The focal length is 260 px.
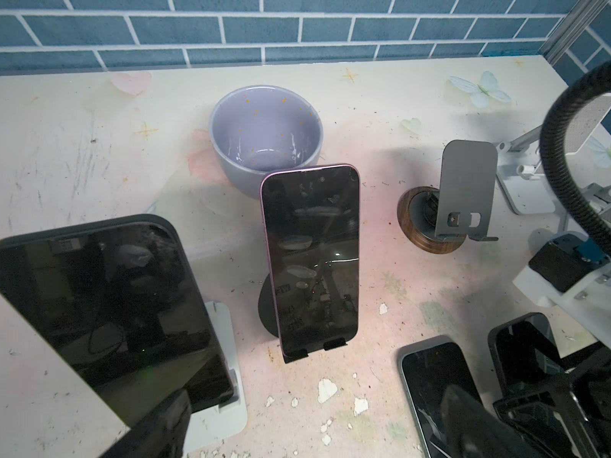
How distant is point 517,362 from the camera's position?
0.219m

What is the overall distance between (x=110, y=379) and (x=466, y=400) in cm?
17.8

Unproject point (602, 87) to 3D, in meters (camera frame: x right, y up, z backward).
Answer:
(0.090, 0.040, -0.078)

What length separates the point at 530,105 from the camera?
0.481 metres

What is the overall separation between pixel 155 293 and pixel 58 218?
0.858ft

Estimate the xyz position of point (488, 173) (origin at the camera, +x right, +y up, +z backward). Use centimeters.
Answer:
(19.4, 5.3, -26.8)

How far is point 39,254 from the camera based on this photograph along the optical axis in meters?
0.108

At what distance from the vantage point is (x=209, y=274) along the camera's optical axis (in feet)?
0.916

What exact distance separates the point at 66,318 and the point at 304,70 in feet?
1.482

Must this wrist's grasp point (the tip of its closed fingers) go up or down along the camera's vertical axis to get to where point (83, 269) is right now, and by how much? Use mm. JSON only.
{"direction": "up", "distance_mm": 42}

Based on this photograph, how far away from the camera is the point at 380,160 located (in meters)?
0.380

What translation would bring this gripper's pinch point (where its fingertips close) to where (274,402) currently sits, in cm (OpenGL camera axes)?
(-3.1, -9.4, -14.1)

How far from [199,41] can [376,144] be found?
317 millimetres

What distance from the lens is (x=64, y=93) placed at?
0.378 meters

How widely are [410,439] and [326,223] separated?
21.1cm

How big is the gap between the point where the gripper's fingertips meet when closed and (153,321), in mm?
95

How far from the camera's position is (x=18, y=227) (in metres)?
0.289

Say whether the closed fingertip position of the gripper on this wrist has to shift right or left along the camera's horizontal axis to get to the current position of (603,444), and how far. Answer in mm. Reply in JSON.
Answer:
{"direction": "right", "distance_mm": 168}

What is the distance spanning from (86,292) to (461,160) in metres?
0.313

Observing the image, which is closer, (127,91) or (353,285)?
(353,285)

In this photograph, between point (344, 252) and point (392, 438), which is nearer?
point (344, 252)

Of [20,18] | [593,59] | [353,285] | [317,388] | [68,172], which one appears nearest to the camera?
[353,285]

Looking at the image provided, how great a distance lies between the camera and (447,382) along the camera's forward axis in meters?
0.242

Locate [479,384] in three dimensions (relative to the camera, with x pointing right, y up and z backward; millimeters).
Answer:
(183, -153, -251)

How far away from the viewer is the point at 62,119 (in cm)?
35.8

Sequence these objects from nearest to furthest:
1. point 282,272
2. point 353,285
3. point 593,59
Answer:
point 282,272, point 353,285, point 593,59
